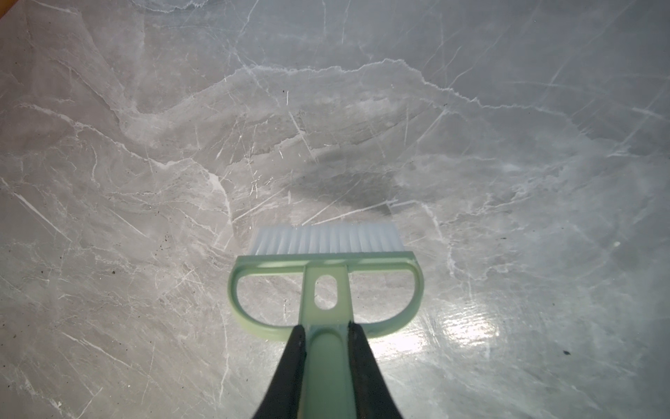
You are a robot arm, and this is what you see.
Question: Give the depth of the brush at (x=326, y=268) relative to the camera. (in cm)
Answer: Close to 11.6 centimetres.

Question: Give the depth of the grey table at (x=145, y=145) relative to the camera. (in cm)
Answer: Close to 26.1 centimetres.

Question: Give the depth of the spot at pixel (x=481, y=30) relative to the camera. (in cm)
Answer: Close to 17.0 centimetres.

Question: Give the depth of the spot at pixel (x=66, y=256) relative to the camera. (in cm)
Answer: Close to 30.2 centimetres.

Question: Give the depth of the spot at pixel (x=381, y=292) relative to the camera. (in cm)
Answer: Close to 19.2 centimetres.

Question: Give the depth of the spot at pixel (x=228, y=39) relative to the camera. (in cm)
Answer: Close to 22.9 centimetres.

